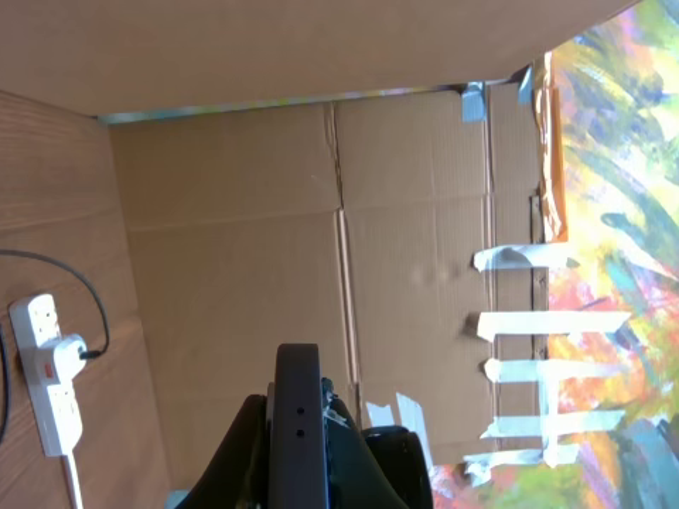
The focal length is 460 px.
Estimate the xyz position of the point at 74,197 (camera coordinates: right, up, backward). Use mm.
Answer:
(-424, 92, -699)

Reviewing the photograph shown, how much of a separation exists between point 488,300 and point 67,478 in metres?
0.816

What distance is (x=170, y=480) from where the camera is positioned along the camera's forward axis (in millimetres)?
996

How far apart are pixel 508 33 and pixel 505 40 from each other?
0.031 metres

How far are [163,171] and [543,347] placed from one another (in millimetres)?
875

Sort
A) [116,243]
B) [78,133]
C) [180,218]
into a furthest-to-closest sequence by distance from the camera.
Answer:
[180,218] → [116,243] → [78,133]

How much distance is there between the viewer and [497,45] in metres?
0.634

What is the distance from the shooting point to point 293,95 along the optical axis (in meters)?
0.820

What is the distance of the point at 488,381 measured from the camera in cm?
102.4

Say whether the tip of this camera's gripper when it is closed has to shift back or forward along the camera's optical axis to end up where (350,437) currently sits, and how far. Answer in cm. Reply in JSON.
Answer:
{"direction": "back", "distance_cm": 2.1}

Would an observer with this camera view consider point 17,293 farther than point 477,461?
No

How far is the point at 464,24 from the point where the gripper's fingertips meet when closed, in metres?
0.536

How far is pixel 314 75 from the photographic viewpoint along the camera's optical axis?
2.252ft

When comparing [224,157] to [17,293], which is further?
[224,157]

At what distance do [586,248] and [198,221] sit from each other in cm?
79.7

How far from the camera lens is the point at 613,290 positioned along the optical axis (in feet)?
3.326

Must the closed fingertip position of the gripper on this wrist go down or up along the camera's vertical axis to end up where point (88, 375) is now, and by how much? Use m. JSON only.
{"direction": "down", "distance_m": 0.155}

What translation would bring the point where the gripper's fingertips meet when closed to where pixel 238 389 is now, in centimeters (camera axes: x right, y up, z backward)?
(-21.1, -25.8, -88.4)

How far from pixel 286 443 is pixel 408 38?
564 mm

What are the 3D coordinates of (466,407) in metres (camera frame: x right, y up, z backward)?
(0.275, -0.337, -1.031)

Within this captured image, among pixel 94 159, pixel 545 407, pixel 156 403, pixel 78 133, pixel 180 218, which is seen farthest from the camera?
pixel 545 407

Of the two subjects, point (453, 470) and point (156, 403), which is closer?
point (156, 403)

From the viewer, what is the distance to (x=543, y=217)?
0.963 m

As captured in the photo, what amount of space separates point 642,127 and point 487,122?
314mm

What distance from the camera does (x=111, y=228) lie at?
2.703ft

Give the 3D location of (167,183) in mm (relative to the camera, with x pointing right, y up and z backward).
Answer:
(-342, 142, -887)

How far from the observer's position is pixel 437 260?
0.964 meters
